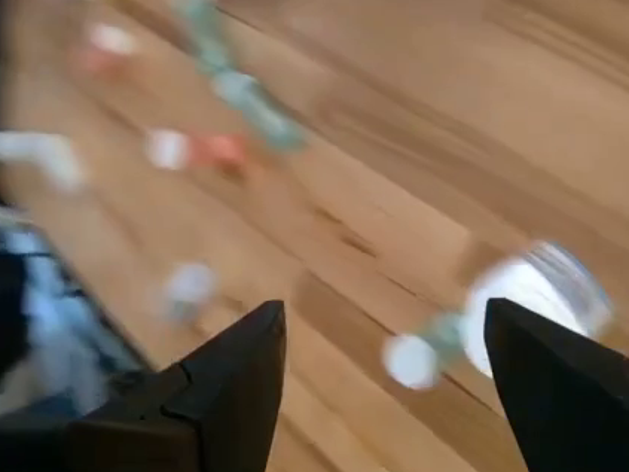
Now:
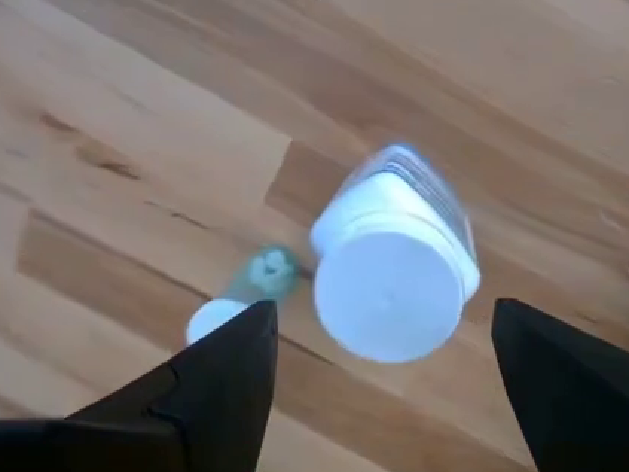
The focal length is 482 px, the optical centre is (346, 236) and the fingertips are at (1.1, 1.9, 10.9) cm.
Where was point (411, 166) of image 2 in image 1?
[550, 258]
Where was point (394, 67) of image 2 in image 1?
[552, 188]
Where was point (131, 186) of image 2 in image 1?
[369, 261]
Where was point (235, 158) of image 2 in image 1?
[435, 246]
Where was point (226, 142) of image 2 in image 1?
[430, 235]
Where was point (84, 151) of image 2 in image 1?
[344, 236]
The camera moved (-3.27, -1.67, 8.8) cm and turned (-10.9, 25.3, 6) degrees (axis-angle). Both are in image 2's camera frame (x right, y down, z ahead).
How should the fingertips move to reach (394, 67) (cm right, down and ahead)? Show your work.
Same point in image 1: (552, 188)
Lens distortion: small
With the camera's turn undone = (552, 188) rotated by (10.9, -25.3, -6) degrees = (320, 89)
Disparity in x = 320 - 394 = -74 px
Pixels from centre = 320 - 346 = -26 px
Depth = (focal length * move right - pixels from centre * move ahead) / disparity = (482 * (-3.27) - (-26) * 8.8) / (-74) = (-1576.14 - (-228.8)) / (-74) = -1347.34 / (-74) = 18.2 cm
Right of the camera = (x - centre x) * depth / focal length = (394 - 346) * 18.2 / 482 = 1.8 cm
Down from the camera = (y - centre y) * depth / focal length = (67 - 236) * 18.2 / 482 = -6.4 cm
Offset = (right, down, depth) - fingertips = (1.8, -6.4, 18.2) - (1.1, 1.9, 10.9) = (0.7, -8.3, 7.3) cm
Is that point where the fingertips would close? no
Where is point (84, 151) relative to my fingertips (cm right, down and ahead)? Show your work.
Same point in image 1: (344, 236)
Lens distortion: small, but the parallax is too slight for a reliable depth
Depth by eye: about 21.9 cm
Right of the camera: about -12.1 cm
Down from the camera: about -3.9 cm
Offset = (right, down, depth) - fingertips = (-12.1, -3.9, 21.9) - (1.1, 1.9, 10.9) = (-13.2, -5.8, 11.0) cm
Is that point where the fingertips would close? no
